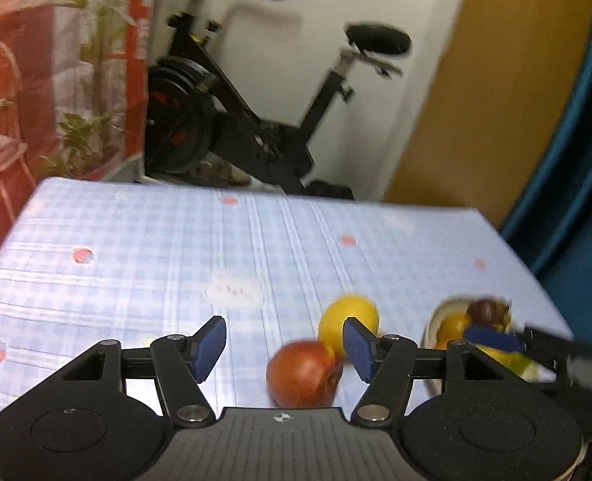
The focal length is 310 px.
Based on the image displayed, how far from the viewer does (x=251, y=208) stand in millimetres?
437

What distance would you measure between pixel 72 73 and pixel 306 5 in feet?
2.817

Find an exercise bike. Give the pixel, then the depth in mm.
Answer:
(247, 130), 909 mm

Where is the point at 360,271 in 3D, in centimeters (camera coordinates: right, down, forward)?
(8.2, 3.9, 38.7)

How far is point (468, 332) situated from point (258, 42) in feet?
4.126

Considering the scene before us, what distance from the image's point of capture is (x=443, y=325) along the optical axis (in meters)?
0.301

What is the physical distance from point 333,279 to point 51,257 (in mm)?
345

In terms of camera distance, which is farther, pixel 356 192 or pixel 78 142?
pixel 356 192

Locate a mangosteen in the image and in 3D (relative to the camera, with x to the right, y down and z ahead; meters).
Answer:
(487, 311), at (0.223, 0.079, 0.303)

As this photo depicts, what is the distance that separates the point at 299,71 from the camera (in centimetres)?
111.1

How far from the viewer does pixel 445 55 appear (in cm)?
48.0

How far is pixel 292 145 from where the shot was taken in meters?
1.028

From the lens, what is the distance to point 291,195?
1.141 metres

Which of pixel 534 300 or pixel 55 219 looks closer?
pixel 55 219

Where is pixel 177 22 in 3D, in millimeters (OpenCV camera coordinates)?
(-401, -765, 822)

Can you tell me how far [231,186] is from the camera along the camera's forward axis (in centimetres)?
130.1

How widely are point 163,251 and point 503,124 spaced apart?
677mm

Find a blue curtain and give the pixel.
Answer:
[575, 158]

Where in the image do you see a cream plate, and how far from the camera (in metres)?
(433,330), 0.311 metres

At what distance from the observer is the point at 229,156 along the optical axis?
111.5cm

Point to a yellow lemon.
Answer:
(338,313)

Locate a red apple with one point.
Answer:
(303, 373)

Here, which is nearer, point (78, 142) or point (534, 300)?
point (534, 300)
